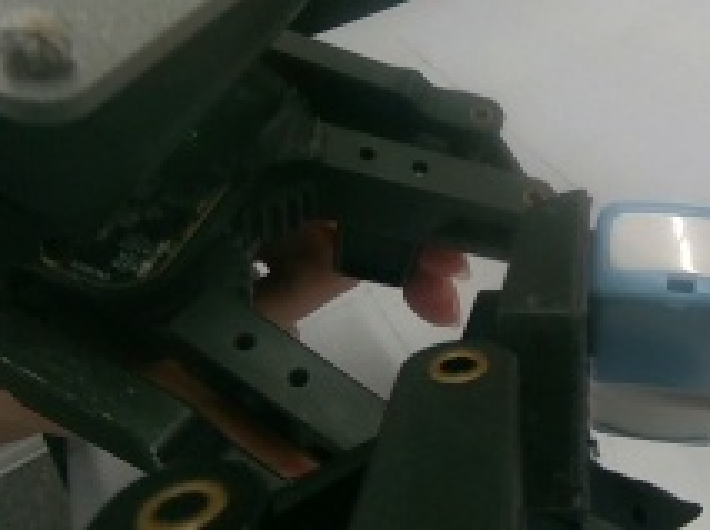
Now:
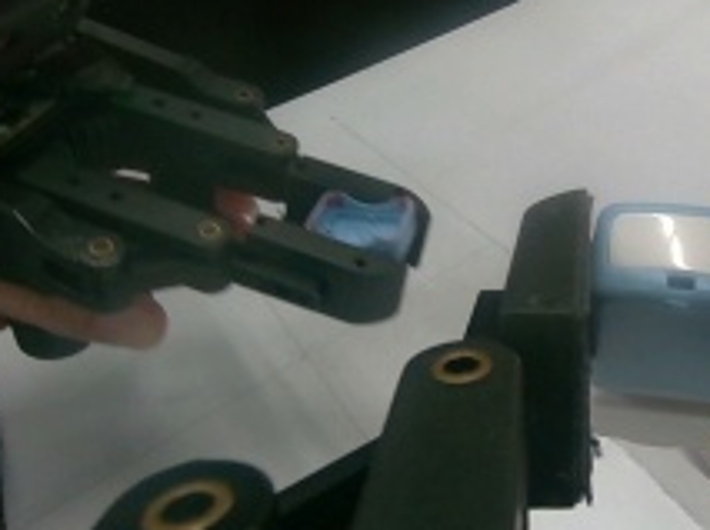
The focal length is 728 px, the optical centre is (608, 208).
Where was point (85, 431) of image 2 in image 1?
hidden
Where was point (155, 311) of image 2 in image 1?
moved
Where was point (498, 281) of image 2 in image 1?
hidden
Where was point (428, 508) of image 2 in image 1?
on the gripper
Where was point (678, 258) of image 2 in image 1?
moved
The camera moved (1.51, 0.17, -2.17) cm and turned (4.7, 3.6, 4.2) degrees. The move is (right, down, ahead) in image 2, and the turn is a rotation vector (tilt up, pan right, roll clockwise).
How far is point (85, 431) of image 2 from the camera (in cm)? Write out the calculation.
Same point in image 1: hidden, so can't triangulate
Depth ~ 27.5 cm
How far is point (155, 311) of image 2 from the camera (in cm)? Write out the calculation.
Same point in image 1: it moved, so can't triangulate
Depth ~ 19.1 cm
